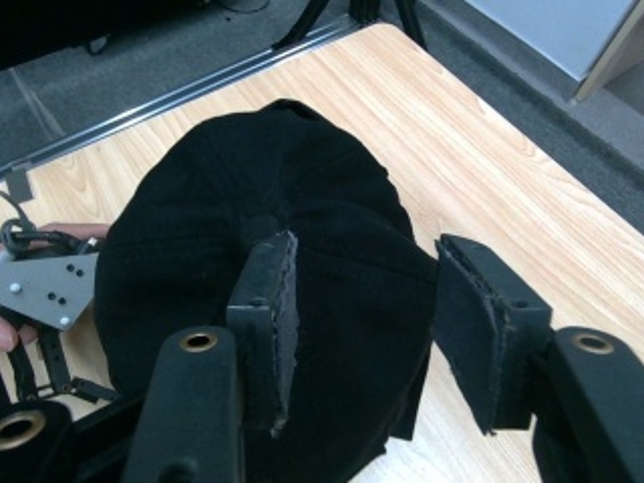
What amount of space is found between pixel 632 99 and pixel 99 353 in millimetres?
1713

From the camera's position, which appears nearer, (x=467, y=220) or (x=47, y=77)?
(x=467, y=220)

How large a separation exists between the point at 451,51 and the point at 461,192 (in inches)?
50.71

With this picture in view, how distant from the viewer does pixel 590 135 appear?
1.36 m

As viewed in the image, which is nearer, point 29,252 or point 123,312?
point 123,312

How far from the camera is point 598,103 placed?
55.62 inches

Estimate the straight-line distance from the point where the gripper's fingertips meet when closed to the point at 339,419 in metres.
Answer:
0.09

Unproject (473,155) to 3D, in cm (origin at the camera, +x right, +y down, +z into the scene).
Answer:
(18.0, -10.1, 51.4)

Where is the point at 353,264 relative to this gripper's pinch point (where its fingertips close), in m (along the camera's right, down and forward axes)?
(0.001, 0.003, 0.058)

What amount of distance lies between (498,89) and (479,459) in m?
1.40

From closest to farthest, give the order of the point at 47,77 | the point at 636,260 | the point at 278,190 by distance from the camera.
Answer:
the point at 278,190
the point at 636,260
the point at 47,77

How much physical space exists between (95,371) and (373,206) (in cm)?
30.6

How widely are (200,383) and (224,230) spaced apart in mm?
103

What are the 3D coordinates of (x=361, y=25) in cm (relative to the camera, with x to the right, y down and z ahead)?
(14.2, -78.1, 156.9)

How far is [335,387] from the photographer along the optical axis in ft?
0.55

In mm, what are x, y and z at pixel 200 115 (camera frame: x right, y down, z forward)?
(-147, -152, 531)

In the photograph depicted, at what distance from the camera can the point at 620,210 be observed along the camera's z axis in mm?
1232

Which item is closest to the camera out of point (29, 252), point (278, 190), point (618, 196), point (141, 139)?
point (278, 190)

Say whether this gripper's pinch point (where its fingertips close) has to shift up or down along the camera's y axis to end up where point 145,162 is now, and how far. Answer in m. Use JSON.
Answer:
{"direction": "up", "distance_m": 0.096}

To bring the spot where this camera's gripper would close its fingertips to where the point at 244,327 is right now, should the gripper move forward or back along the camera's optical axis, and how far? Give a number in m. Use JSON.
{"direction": "back", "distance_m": 0.038}

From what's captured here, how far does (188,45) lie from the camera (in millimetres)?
1513

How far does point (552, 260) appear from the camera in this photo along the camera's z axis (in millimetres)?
448

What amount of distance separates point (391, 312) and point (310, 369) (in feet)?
0.13

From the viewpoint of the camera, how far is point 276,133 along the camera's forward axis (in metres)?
0.18

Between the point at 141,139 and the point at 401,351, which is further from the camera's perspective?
the point at 141,139

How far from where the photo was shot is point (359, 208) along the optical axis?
0.18 m

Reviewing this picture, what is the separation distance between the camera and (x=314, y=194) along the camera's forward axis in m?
0.17
